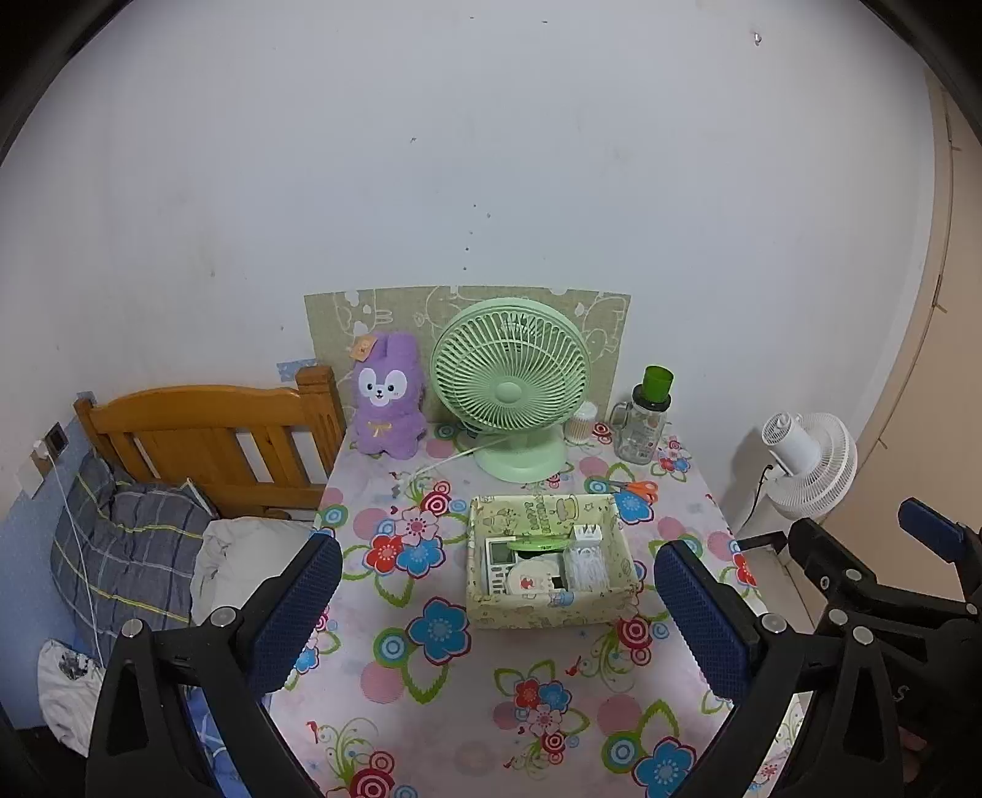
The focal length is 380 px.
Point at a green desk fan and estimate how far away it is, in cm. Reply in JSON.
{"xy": [509, 364], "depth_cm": 46.3}
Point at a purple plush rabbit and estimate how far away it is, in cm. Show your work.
Position in the image: (390, 422)
Endpoints: (389, 333), (389, 453)
Apparent size = 453 − 333 = 120 px
True size ≈ 21.8 cm
Distance = focal length × true size / apparent size = 380 × 21.8 / 120 = 69.0 cm
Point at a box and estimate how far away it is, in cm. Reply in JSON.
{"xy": [537, 514], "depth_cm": 51.2}
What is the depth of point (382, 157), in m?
0.460
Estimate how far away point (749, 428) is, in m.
0.865
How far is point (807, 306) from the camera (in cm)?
64.0
